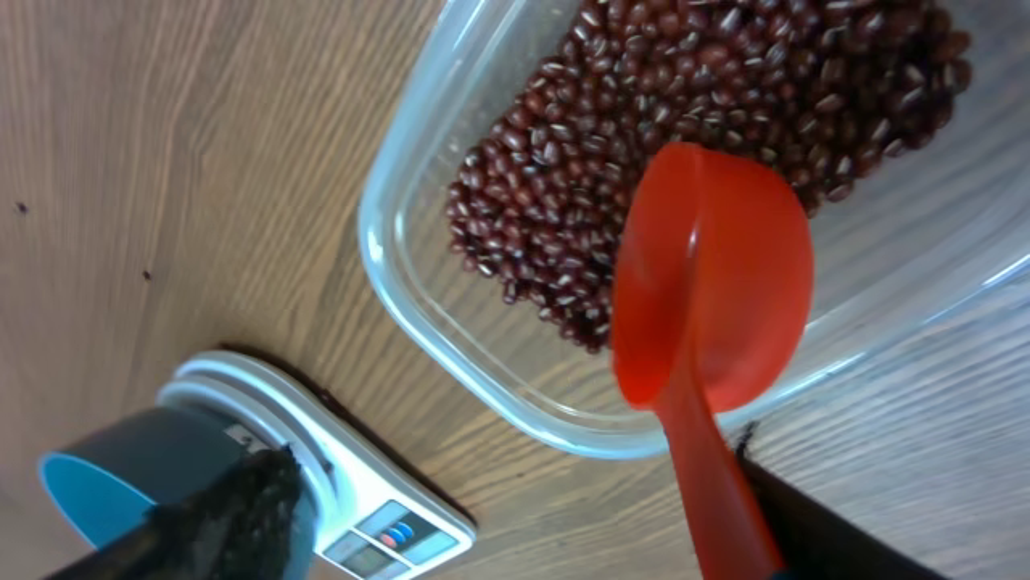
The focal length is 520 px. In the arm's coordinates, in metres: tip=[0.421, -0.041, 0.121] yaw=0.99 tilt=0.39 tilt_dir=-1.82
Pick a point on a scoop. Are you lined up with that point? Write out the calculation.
Scoop: pixel (713, 271)
Where the gripper would land: (617, 255)
Error right in the image ≈ 0.028 m
Error up in the image ≈ 0.028 m (measured in the arm's xy plane; from this camera angle, the point appears below the landing spot)
Image right, in the arm's axes = (cos(yaw), sin(yaw)) = (cos(0.99), sin(0.99)) = (0.549, 0.836)
Image up, in the arm's axes = (-sin(yaw), cos(yaw)) = (-0.836, 0.549)
Move = error right * image right + error up * image up = 0.028 * (0.549, 0.836) + 0.028 * (-0.836, 0.549) = (-0.008, 0.039) m
Goal = tip + move = (0.421, -0.041) + (-0.008, 0.039) = (0.413, -0.002) m
Distance to move = sqrt((-0.008)^2 + 0.039^2) = 0.040 m
Lined up (within 0.02 m)? 0.040 >= 0.02, so no
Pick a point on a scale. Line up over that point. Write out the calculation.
Scale: pixel (391, 532)
Where the gripper would land: (617, 255)
Error right in the image ≈ -0.130 m
Error up in the image ≈ -0.246 m
Image right, in the arm's axes = (cos(yaw), sin(yaw)) = (cos(0.99), sin(0.99)) = (0.549, 0.836)
Image up, in the arm's axes = (-sin(yaw), cos(yaw)) = (-0.836, 0.549)
Move = error right * image right + error up * image up = -0.130 * (0.549, 0.836) + (-0.246) * (-0.836, 0.549) = (0.134, -0.244) m
Goal = tip + move = (0.421, -0.041) + (0.134, -0.244) = (0.555, -0.285) m
Distance to move = sqrt(0.134^2 + (-0.244)^2) = 0.278 m
Lined up already (within 0.02 m)? 0.278 >= 0.02, so no
